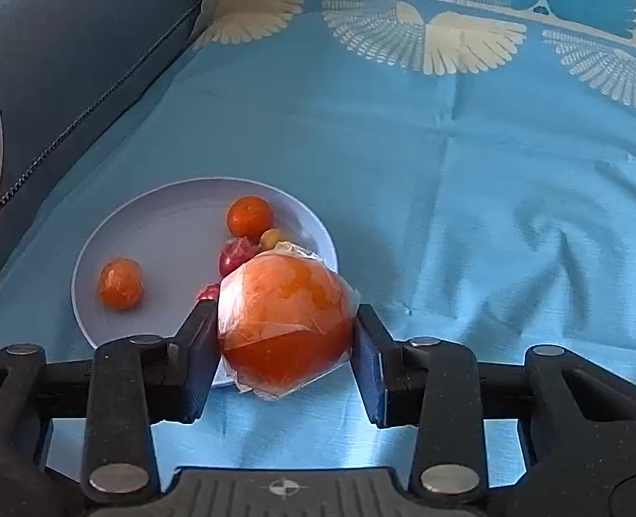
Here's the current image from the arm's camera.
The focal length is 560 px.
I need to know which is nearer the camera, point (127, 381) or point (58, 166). point (127, 381)
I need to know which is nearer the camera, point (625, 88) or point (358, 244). point (358, 244)
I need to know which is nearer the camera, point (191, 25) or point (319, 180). point (319, 180)
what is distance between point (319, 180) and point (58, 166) 25.2 cm
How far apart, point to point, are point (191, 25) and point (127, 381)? 70.4 cm
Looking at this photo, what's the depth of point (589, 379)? 8.5 cm
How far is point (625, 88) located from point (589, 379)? 64.2 cm
